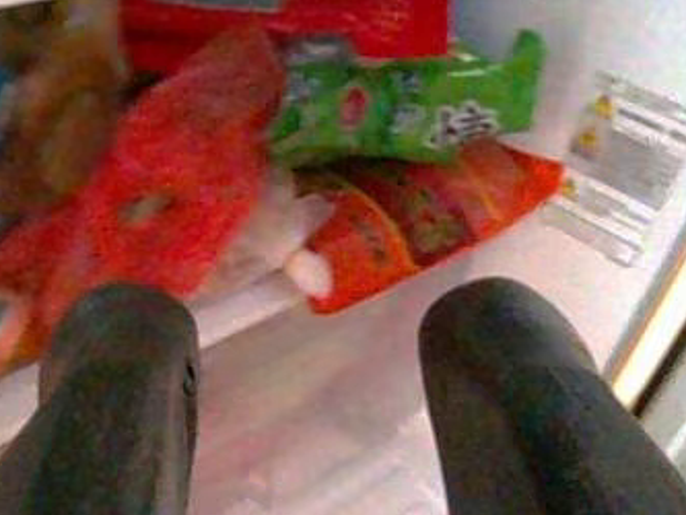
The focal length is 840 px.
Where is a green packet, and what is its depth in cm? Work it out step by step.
Pixel: (413, 99)
Endpoints: (404, 60), (416, 161)
Size in the image = sqrt((416 - 404)^2 + (161 - 60)^2) = 102 px
Physical size: about 4.9 cm
Distance = focal length * physical size / size in the image = 840 * 4.9 / 102 = 40.4 cm
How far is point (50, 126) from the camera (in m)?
0.328
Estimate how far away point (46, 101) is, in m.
0.324
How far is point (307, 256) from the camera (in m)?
0.388
